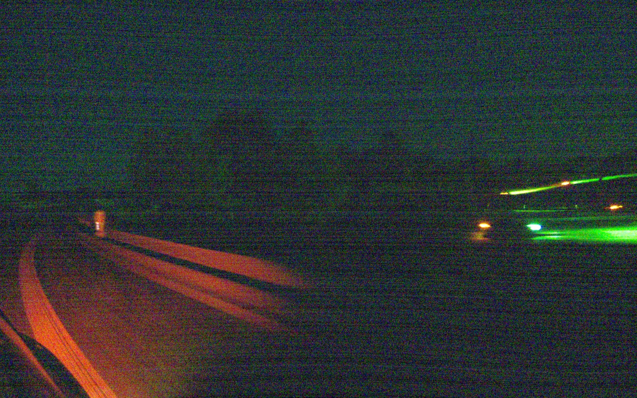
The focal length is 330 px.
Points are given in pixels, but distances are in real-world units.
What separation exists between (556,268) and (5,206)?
44.3m

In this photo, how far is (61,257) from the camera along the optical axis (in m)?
7.53

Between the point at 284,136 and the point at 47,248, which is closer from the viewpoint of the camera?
the point at 47,248

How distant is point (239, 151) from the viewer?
87.3ft

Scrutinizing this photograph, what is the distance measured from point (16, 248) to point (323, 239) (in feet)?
105

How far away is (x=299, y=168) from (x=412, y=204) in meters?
17.2

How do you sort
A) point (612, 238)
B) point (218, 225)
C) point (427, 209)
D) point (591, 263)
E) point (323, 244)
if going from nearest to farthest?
1. point (427, 209)
2. point (591, 263)
3. point (612, 238)
4. point (323, 244)
5. point (218, 225)

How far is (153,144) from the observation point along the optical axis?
1760 centimetres

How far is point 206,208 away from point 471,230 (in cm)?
1323

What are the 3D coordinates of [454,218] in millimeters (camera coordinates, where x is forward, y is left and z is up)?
(13352, -5682, -819)

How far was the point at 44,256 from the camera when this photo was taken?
8.32m

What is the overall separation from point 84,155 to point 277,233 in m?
14.9

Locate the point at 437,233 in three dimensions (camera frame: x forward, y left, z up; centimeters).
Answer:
(1390, -519, -146)

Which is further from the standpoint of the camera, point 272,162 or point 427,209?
point 272,162

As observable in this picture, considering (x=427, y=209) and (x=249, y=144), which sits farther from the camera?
(x=249, y=144)

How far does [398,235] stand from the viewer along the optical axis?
14.0m

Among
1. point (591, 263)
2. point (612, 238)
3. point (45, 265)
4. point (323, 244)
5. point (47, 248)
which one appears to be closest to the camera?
point (45, 265)

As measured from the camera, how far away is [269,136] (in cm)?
3018

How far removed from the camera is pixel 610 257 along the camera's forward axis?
59.7 ft

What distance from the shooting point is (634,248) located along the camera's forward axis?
841 inches

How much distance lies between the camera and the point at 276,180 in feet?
104

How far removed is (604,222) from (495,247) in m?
14.7

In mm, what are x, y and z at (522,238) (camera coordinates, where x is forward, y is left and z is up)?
(28660, -18049, -3427)
